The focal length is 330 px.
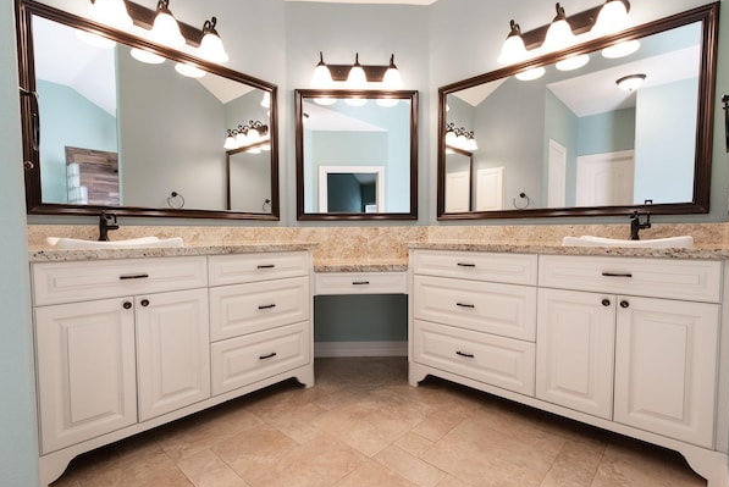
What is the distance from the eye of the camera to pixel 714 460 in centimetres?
116

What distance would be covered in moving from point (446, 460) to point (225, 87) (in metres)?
2.38

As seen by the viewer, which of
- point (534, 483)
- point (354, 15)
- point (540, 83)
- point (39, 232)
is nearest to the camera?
point (534, 483)

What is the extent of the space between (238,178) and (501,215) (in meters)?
1.73

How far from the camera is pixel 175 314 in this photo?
1.48 metres

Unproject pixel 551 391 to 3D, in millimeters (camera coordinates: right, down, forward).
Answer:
(847, 668, 1502)

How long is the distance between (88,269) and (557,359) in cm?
195

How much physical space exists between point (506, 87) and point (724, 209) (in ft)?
4.23

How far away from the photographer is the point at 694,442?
1.19 metres

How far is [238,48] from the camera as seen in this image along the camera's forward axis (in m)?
2.22

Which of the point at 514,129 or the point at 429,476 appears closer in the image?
the point at 429,476

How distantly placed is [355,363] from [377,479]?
1143 mm

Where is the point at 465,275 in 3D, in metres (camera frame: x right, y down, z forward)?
(0.54, 0.17, 1.76)

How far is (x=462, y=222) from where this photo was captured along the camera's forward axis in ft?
7.69

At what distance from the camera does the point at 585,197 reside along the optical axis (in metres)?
1.81

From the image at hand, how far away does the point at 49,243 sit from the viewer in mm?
1486

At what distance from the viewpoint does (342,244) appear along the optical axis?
2456mm

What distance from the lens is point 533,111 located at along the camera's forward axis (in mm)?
2030

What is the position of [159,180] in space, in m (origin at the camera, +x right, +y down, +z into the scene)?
(-1.15, -0.36, 1.89)

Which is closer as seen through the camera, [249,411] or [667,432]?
[667,432]

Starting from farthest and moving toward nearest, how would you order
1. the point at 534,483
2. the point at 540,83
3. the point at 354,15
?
the point at 354,15 > the point at 540,83 > the point at 534,483

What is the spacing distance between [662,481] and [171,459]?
74.2 inches

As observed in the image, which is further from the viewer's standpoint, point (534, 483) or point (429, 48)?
point (429, 48)
